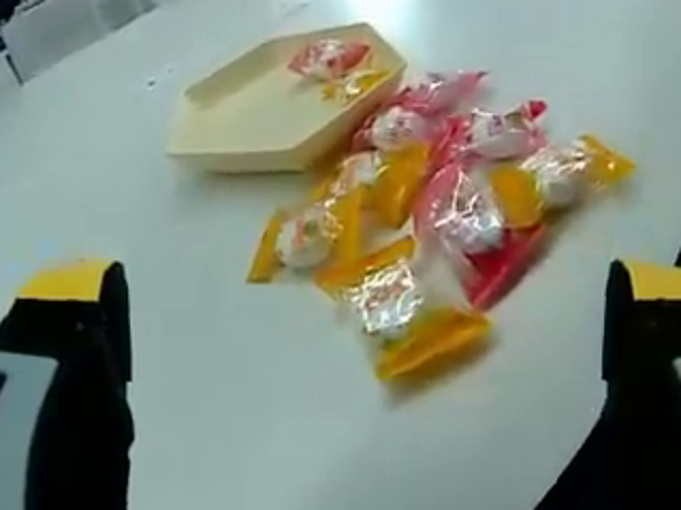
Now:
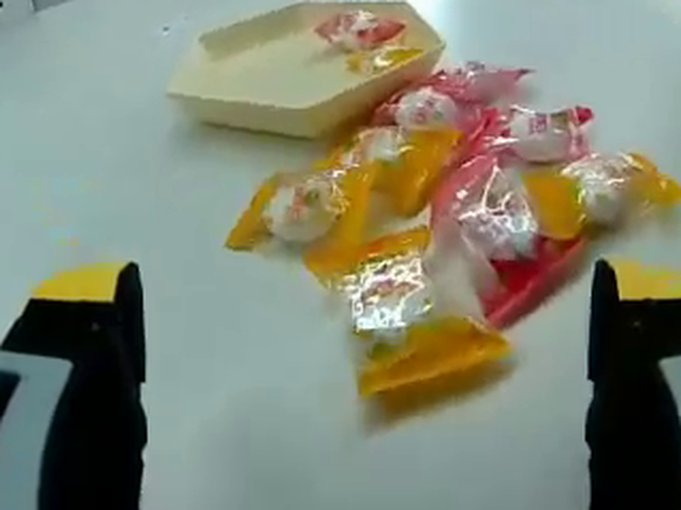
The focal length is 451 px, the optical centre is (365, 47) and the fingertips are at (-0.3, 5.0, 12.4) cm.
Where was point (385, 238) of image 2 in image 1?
[378, 251]
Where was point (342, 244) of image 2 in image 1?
[343, 262]
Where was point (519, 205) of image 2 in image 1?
[486, 205]
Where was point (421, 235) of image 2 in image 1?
[407, 244]
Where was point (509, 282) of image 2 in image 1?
[484, 271]
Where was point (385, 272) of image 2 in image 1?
[380, 280]
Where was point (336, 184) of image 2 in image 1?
[329, 212]
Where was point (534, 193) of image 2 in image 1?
[498, 190]
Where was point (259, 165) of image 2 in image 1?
[261, 204]
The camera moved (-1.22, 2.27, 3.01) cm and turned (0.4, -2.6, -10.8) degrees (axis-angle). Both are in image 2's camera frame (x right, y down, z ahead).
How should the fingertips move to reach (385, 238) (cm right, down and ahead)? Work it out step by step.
In image 1: (378, 251)
Lens distortion: too large to triangulate
Estimated depth ≈ 16.6 cm
Right of the camera ≈ 0.8 cm
Down from the camera ≈ 7.5 cm
From the fingertips = (right, down, depth) - fingertips = (0.8, 7.5, 16.6) - (-0.3, 5.0, 12.4) = (1.1, 2.5, 4.2) cm
Between the fingers? no
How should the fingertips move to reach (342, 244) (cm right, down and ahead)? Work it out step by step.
In image 1: (343, 262)
Lens distortion: too large to triangulate
Estimated depth ≈ 16.6 cm
Right of the camera ≈ -0.9 cm
Down from the camera ≈ 7.8 cm
From the fingertips = (right, down, depth) - fingertips = (-0.9, 7.8, 16.6) - (-0.3, 5.0, 12.4) = (-0.6, 2.8, 4.2) cm
Between the fingers? no
